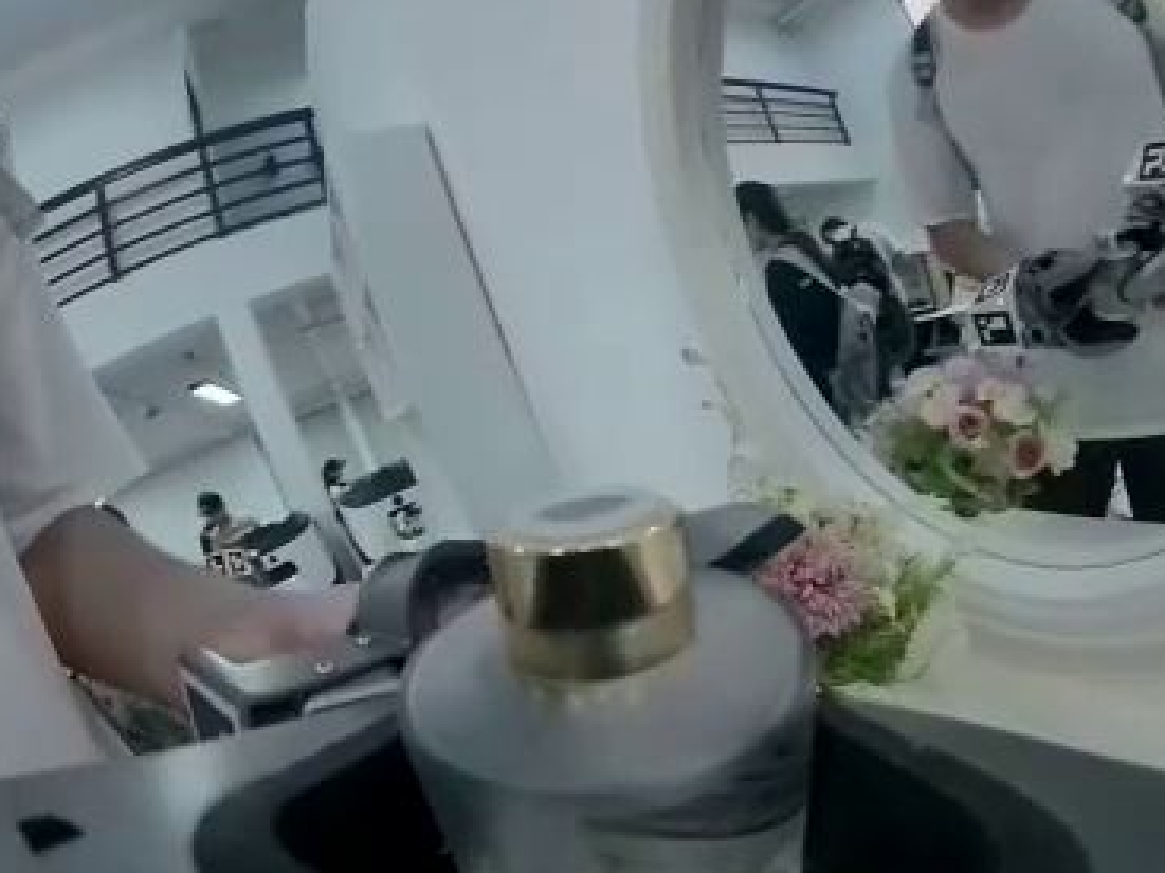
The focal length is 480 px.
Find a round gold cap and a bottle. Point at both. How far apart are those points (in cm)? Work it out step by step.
Round gold cap: at (585, 576), depth ~ 6.0 cm
Bottle: at (607, 728), depth ~ 6.0 cm
Gap across the image ~ 2.2 cm
Depth gap = 6.0 - 6.0 = 0.0 cm
Straight-line distance = sqrt(gap across the image**2 + depth gap**2) = sqrt(2.2**2 + 0.0**2) = 2.2 cm
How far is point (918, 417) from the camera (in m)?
0.415
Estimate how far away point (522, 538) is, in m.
0.064
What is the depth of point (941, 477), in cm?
41.1
